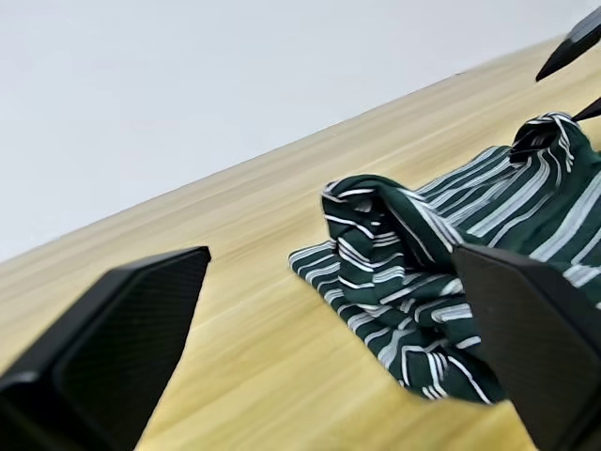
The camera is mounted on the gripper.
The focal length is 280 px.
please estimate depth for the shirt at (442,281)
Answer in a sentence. The camera's distance to the shirt at (442,281) comes out to 19.8 cm.
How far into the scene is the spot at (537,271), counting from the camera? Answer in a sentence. From the look of it, the spot at (537,271) is 6.6 cm from the camera.
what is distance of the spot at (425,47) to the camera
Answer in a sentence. The camera's distance to the spot at (425,47) comes out to 70.2 cm.
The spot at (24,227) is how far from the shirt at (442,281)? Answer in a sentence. The 3D distance between the shirt at (442,281) and the spot at (24,227) comes to 70.0 cm.
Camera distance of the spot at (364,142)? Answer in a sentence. The camera sees the spot at (364,142) at a depth of 55.5 cm.
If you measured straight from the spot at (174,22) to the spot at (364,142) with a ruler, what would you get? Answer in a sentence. The spot at (174,22) and the spot at (364,142) sit about 39.9 cm from each other.
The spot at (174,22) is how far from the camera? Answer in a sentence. The range from the camera to the spot at (174,22) is 49.7 cm.
